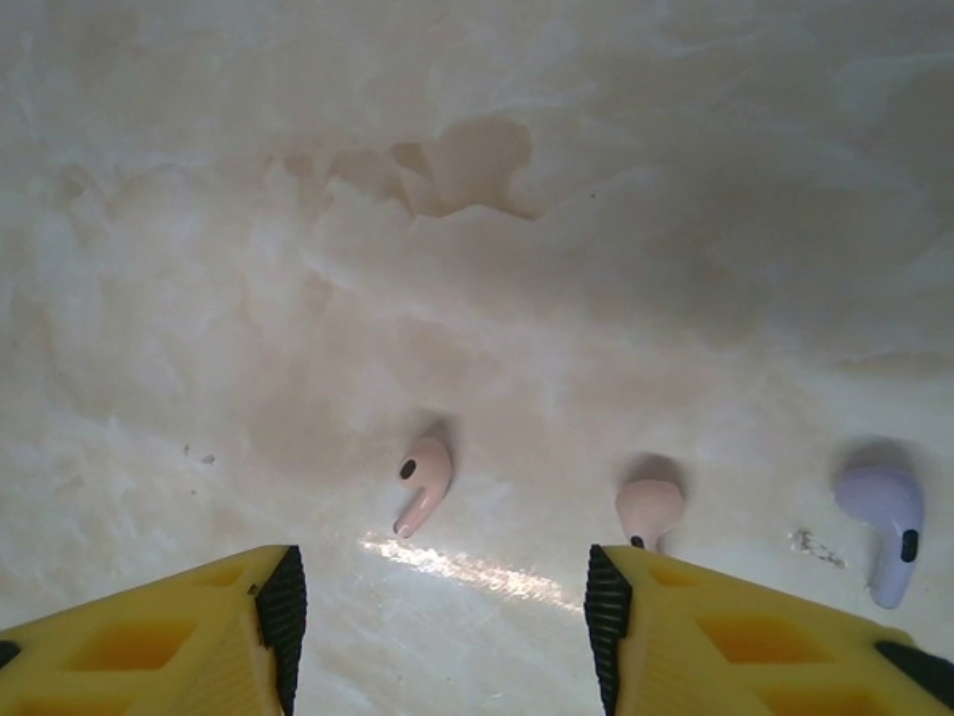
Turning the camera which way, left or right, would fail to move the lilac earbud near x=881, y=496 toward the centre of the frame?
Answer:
Left.
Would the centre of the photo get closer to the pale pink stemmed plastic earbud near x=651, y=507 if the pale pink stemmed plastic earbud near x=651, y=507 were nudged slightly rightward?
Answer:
No.
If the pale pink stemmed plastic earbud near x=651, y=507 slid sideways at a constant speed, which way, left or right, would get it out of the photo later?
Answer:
Left.
